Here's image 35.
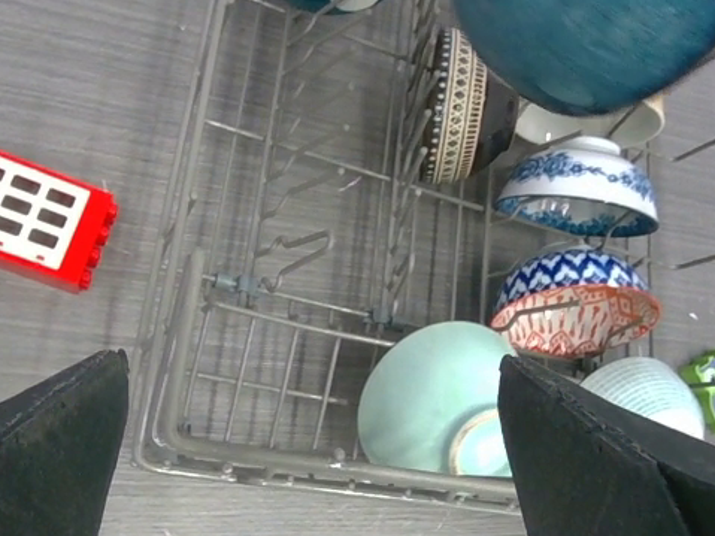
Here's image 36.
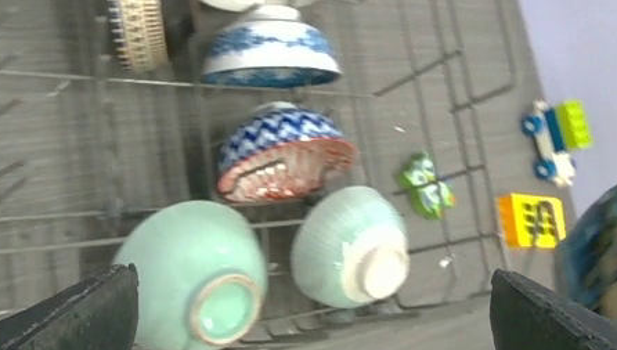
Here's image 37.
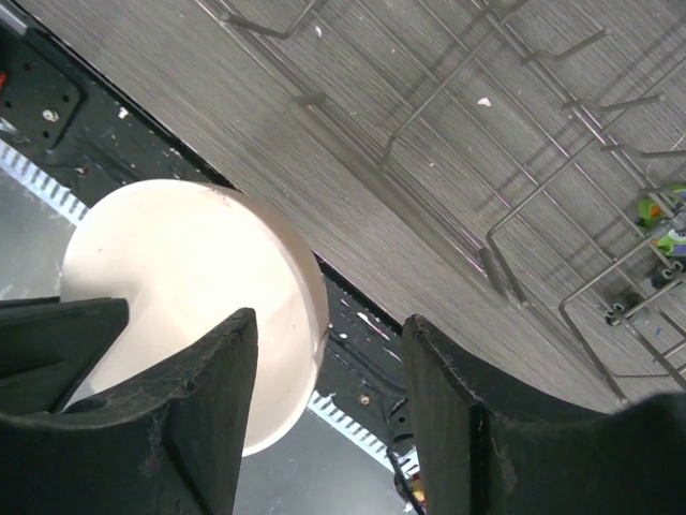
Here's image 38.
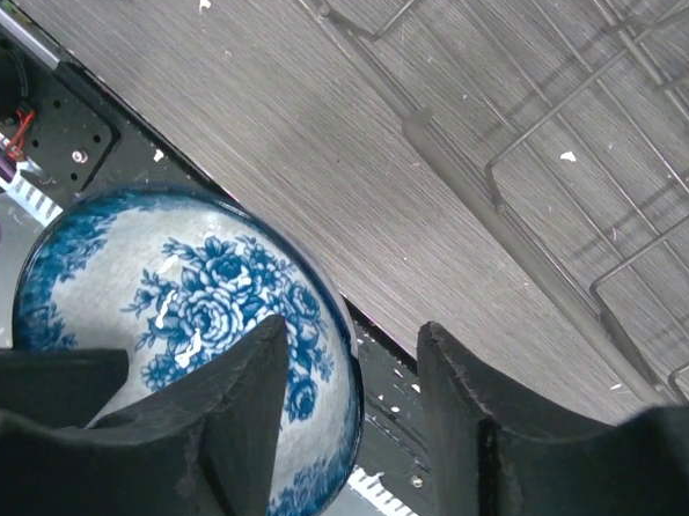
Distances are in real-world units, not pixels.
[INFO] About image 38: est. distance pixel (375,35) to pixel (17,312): 27.9 cm
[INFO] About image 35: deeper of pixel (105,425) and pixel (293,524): Pixel (293,524)
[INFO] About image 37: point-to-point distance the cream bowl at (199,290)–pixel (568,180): 31.2 cm
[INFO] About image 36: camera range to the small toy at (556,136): 80.5 cm
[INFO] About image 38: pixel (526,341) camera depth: 38.6 cm
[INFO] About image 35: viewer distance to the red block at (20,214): 38.2 cm
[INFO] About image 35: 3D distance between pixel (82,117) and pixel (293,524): 31.9 cm
